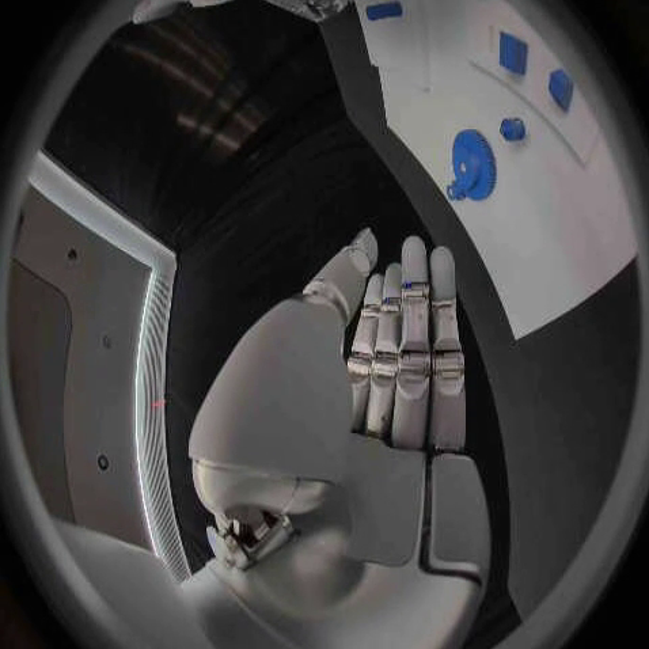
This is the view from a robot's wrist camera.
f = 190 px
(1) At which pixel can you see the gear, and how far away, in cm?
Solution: column 471, row 164, 12.0 centimetres
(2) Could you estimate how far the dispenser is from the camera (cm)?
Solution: Not in view.
